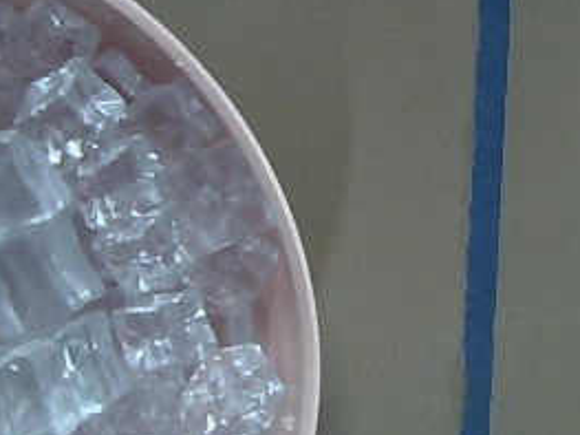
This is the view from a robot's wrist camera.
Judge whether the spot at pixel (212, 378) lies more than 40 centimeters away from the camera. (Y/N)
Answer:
N
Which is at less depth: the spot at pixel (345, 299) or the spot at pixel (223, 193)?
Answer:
spot at pixel (223, 193)
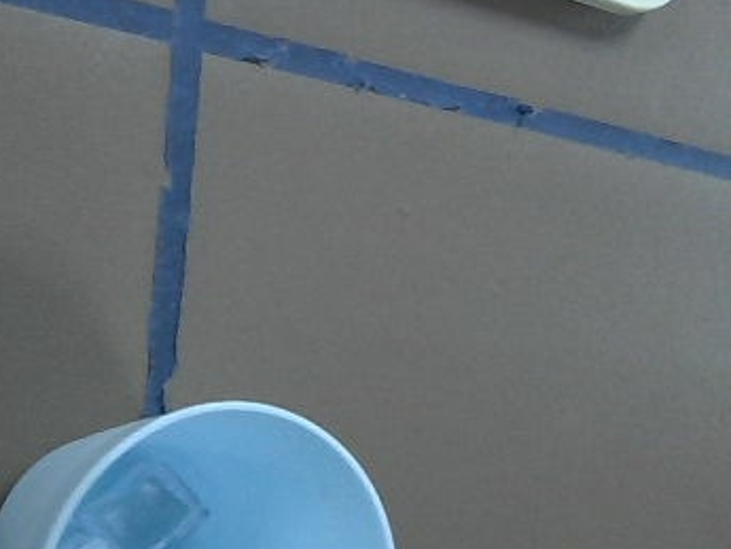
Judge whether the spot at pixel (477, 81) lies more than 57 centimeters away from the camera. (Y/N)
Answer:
N
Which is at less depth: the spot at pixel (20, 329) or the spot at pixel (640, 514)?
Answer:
spot at pixel (20, 329)
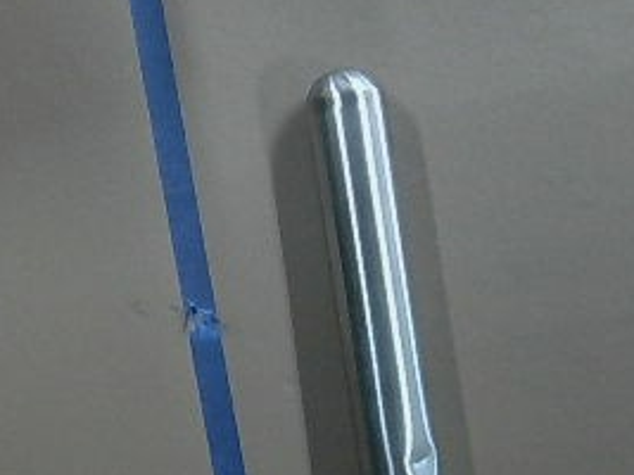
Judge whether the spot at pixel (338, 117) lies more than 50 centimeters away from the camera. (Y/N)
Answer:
N
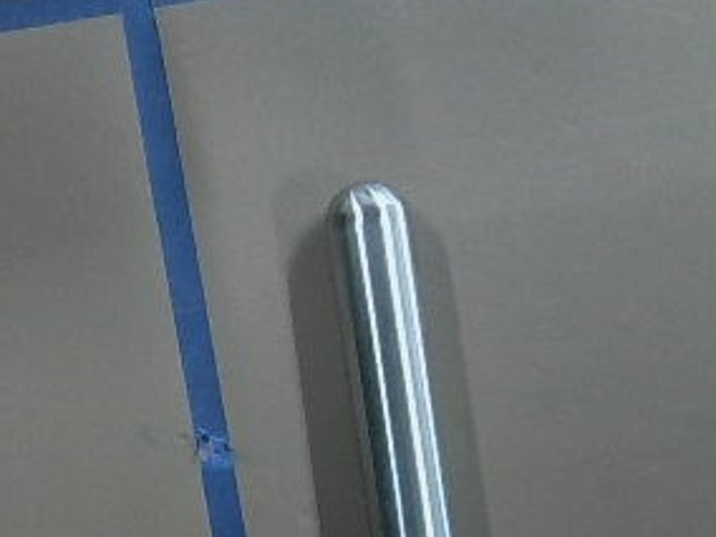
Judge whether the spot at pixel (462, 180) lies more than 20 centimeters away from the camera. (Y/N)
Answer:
Y
